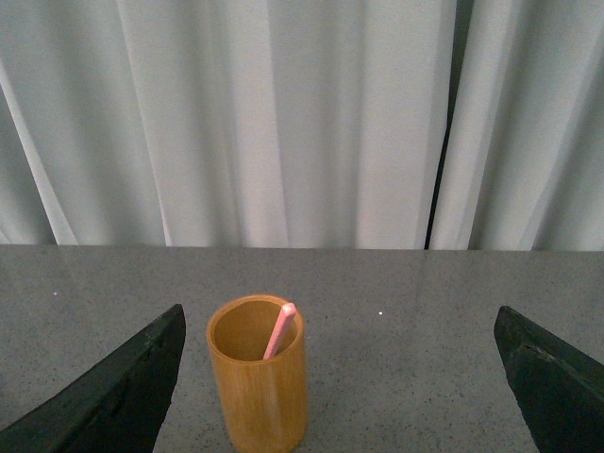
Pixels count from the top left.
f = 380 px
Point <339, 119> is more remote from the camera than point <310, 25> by 3 inches.
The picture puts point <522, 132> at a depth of 22 inches.
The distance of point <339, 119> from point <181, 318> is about 20 inches.
